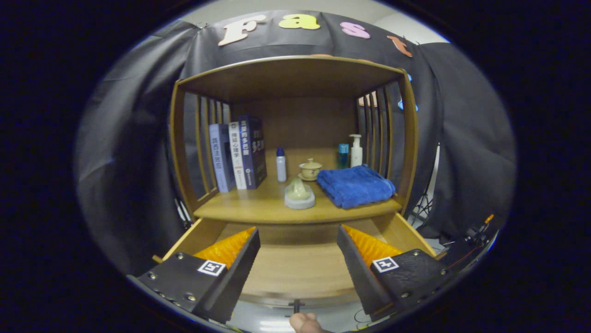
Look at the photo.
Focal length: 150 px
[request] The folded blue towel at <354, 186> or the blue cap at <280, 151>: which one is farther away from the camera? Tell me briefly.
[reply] Farther: the blue cap
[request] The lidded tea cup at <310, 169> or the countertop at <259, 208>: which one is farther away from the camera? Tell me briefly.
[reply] Farther: the lidded tea cup
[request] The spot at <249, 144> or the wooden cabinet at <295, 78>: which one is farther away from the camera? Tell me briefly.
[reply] Farther: the spot at <249, 144>
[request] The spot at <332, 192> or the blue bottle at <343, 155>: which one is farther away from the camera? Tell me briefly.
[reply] Farther: the blue bottle at <343, 155>
